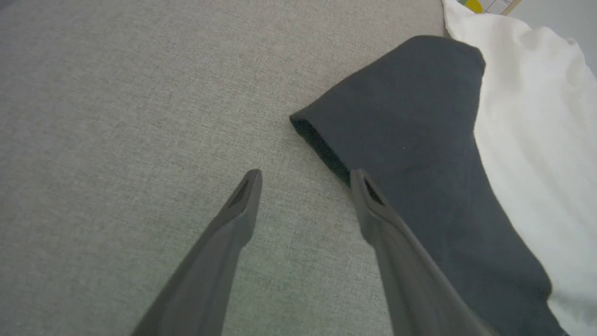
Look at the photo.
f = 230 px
### How much extra depth does pixel x=193, y=69 have over pixel x=376, y=307 (meters)? No need to be exact.
0.03 m.

### nearer the camera? pixel x=347, y=84 or pixel x=296, y=246
Pixel x=296, y=246.

### the camera and pixel x=422, y=182 less than 0.2 m apart?
Yes.

### Roughly how far is pixel x=347, y=84 from pixel x=376, y=307 in the actual scene (meters)? No need to be exact.
0.14 m.

### Could you estimate how far pixel x=140, y=178 is from the camera (meters)? No need to be exact.
0.13 m.

### Range to pixel x=103, y=283 (meters)? No need to be exact.
0.11 m.

